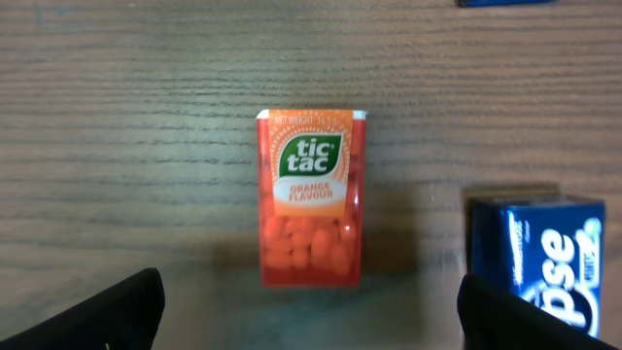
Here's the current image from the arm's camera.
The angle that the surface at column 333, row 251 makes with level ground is 1°.
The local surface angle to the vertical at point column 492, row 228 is 5°.
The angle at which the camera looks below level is 83°.
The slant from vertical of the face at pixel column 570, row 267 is 85°.
